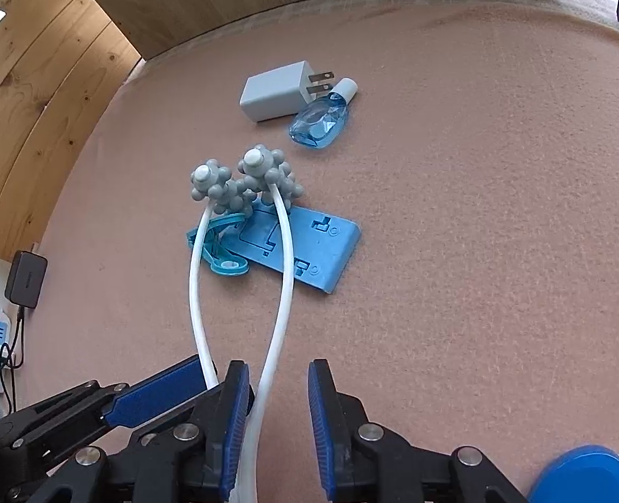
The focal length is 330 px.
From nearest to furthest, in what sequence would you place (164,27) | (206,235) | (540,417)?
(540,417), (206,235), (164,27)

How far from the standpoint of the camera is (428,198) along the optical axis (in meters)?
0.156

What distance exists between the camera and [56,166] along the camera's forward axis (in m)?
0.353

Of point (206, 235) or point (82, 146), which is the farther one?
point (82, 146)

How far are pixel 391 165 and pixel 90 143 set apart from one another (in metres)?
0.424

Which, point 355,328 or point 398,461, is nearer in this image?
point 398,461

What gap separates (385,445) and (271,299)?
0.358ft

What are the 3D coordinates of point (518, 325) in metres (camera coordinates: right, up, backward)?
(0.091, -0.029, -0.118)

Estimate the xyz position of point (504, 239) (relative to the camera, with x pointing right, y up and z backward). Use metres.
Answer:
(0.091, 0.008, -0.133)

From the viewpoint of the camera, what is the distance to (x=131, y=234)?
0.796 feet

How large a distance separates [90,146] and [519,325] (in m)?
0.501

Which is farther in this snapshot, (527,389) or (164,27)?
(164,27)

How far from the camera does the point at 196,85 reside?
0.293 m

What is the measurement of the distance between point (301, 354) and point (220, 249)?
0.252 feet

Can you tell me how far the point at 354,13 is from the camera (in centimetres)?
24.1

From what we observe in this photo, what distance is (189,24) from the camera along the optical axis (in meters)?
0.342

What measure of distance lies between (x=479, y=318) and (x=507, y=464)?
6.6 centimetres

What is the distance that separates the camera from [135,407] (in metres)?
0.121

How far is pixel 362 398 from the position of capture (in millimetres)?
133

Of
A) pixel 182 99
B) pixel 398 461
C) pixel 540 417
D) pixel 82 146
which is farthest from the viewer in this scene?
pixel 82 146

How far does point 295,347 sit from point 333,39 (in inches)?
9.53

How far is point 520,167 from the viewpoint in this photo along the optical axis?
5.53 inches

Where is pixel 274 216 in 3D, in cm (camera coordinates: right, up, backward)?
(-1.9, 2.0, -18.1)
